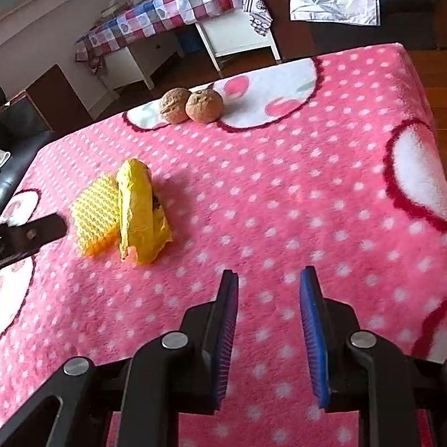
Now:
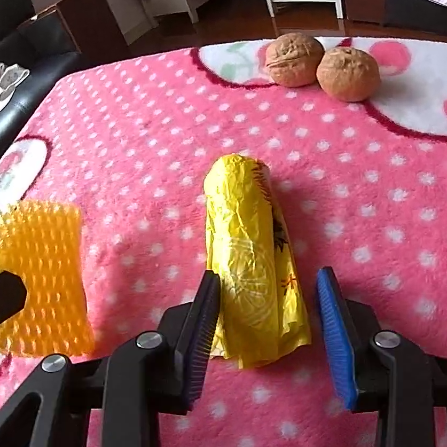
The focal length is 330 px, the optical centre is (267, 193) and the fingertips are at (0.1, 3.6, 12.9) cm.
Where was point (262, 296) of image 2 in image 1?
[146, 235]
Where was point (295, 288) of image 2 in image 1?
[164, 223]
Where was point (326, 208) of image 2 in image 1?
[186, 181]
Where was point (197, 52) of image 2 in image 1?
[126, 114]
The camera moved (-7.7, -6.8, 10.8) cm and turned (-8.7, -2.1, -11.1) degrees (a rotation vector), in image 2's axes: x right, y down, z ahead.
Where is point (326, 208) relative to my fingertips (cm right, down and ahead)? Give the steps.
Match in image 1: (186, 181)
Lens distortion: small
Without the rotation = (186, 181) rotated by (8.7, 2.1, 11.1) degrees = (206, 116)
Disparity in x = 206 - 326 = -120 px
Pixels from centre = 206 - 267 = -61 px
Depth = (focal length * move right - pixels from centre * move ahead) / disparity = (330 * (-7.7) - (-61) * 10.8) / (-120) = (-2541 - (-658.8)) / (-120) = -1882.2 / (-120) = 15.7 cm
Right of the camera = (x - centre x) * depth / focal length = (326 - 267) * 15.7 / 330 = 2.8 cm
Down from the camera = (y - centre y) * depth / focal length = (208 - 193) * 15.7 / 330 = 0.7 cm
Offset = (right, down, depth) - fingertips = (2.8, 0.7, 15.7) - (0.1, 3.6, 12.9) = (2.7, -2.9, 2.8) cm
If I closed now, would that point be between the fingertips? no
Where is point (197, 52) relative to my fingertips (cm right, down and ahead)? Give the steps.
Match in image 1: (126, 114)
Lens distortion: too large to triangulate
Depth by eye: about 25.4 cm
Right of the camera: about -5.9 cm
Down from the camera: about -11.9 cm
Offset = (right, down, depth) - fingertips = (-5.9, -11.9, 25.4) - (0.1, 3.6, 12.9) = (-6.0, -15.5, 12.5) cm
If I closed now, would that point be between the fingertips? no
